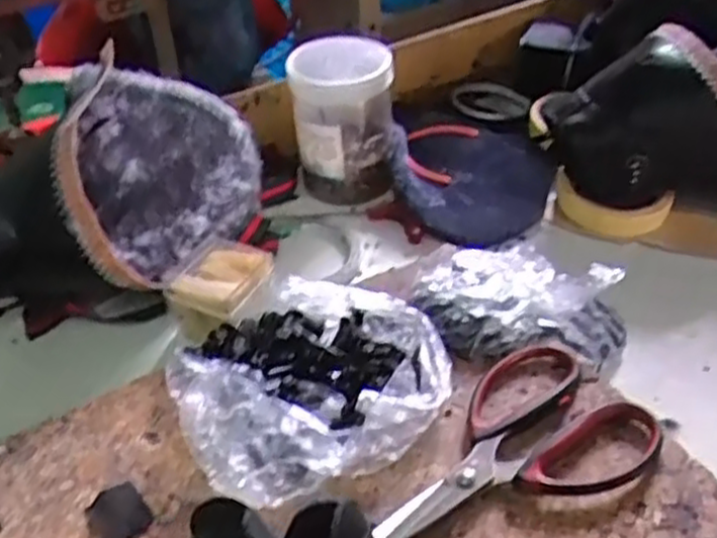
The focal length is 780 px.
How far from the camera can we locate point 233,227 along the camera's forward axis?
0.662 m

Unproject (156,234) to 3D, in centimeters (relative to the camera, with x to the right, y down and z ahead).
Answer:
(-16.2, -2.8, 62.9)

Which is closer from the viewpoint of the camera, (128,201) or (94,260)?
(94,260)

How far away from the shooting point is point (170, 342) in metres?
0.580

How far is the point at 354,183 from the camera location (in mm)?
701

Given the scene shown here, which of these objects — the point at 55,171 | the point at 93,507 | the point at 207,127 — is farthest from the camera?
the point at 207,127

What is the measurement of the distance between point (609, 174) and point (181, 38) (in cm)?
159.1

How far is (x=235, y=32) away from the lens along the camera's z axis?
6.676 feet

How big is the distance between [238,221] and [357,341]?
207 millimetres

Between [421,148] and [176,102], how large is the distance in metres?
0.229

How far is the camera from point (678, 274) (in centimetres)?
63.5

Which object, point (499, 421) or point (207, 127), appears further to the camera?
point (207, 127)

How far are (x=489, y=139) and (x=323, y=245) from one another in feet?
0.661

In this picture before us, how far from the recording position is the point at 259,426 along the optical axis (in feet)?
1.448

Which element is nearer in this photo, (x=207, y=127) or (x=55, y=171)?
(x=55, y=171)

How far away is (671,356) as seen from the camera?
0.537 metres

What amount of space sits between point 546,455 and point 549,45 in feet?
1.682

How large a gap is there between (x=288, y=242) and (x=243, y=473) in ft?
0.995

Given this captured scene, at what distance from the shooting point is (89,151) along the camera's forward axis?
59.9 cm

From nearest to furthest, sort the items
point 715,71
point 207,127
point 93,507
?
point 93,507
point 715,71
point 207,127

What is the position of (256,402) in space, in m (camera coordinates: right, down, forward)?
(-0.058, 0.076, 0.442)

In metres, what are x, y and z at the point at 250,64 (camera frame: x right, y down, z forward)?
(-0.286, -0.542, 2.070)

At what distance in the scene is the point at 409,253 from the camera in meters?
0.645
